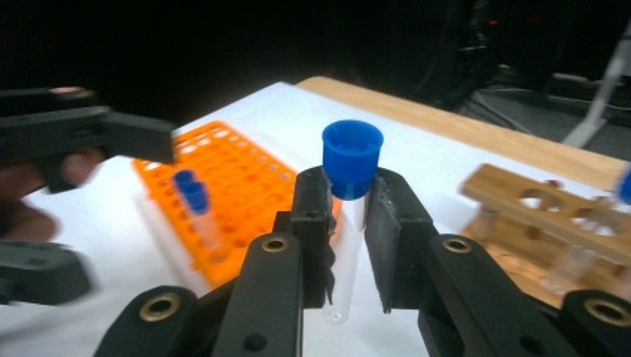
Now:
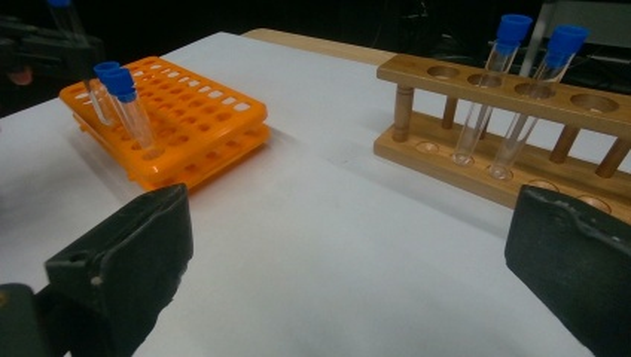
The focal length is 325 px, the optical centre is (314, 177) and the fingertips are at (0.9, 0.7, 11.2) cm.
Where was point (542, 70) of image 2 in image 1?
out of view
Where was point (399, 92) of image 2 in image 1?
[484, 209]
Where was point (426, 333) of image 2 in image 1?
out of view
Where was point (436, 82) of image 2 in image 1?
[534, 216]
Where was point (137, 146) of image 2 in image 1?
[203, 242]
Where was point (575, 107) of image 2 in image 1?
out of view
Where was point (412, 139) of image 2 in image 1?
[492, 249]
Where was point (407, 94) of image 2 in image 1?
[492, 211]
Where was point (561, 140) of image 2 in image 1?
out of view
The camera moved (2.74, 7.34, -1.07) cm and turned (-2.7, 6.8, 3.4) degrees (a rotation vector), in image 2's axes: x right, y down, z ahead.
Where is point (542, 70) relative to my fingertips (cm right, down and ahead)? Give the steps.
Same point in image 1: out of view, so can't triangulate
Depth ≈ 19.5 cm
Right of the camera ≈ 13.9 cm
Down from the camera ≈ -6.5 cm
Offset = (right, down, depth) - fingertips = (13.9, -6.5, 19.5) - (0.9, 0.7, 11.2) = (13.0, -7.2, 8.3) cm
Between the fingers? no
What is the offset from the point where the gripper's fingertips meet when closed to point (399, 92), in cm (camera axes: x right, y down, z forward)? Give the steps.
Same point in image 1: (484, 209)
Lens distortion: small
With the camera's turn undone = (484, 209) rotated by (2.7, -6.8, -3.4) degrees = (438, 184)
Disparity in y = 184 - 92 = 92 px
Pixels from centre = 184 - 177 = 7 px
Depth = (focal length · move down - pixels from centre · move ahead) / disparity = (325 · 7.34 - 7 · (-1.07)) / 92 = (2385.5 - (-7.49)) / 92 = 2392.99 / 92 = 26.0 cm
Right of the camera = (x - centre x) · depth / focal length = (399 - 314) · 26.0 / 325 = 6.8 cm
Down from the camera = (y - centre y) · depth / focal length = (92 - 177) · 26.0 / 325 = -6.8 cm
Offset = (right, down, depth) - fingertips = (6.8, -6.8, 26.0) - (0.9, 0.7, 11.2) = (5.9, -7.5, 14.8) cm
Between the fingers? no
